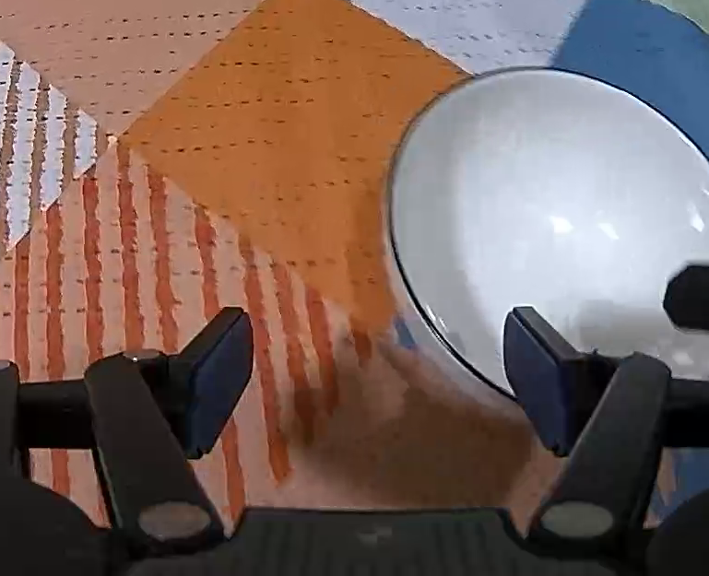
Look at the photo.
Question: How far is the bowl near x=557, y=219 from me, looking through this camera?
Answer: The depth is 8.8 inches.

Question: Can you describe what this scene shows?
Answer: A black two-fingered gripper is open above a patterned cloth, with a dark-rimmed white dish beside and partly under one of its fingers. The cloth has blocks of orange, blue, white and pinkish tan, some with stripes and rows of small dashes. Nothing appears to be held between the fingers.

Question: What's the straight distance from pixel x=357, y=115 over to the bowl near x=557, y=219?
Answer: Close to 3.7 inches.

Question: How far does the camera sit from pixel x=15, y=300?
Answer: I'd say 8.6 inches.

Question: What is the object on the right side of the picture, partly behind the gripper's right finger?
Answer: It is a white bowl with a dark rim.

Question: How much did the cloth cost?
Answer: Can't tell from the photo.

Question: Which is further off, pixel x=369, y=99 or pixel x=154, y=226?
Answer: My answer is pixel x=369, y=99.

